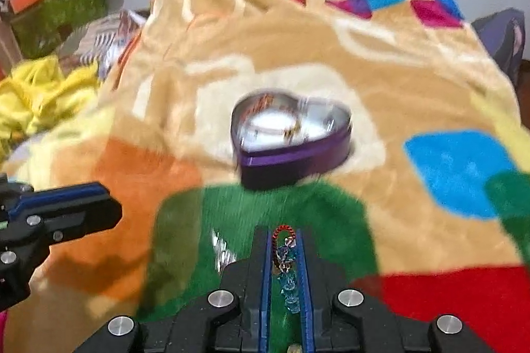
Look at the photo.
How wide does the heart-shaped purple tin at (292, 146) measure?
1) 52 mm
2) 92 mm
2) 92 mm
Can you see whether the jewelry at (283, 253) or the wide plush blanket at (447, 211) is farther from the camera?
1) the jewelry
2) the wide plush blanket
2) the wide plush blanket
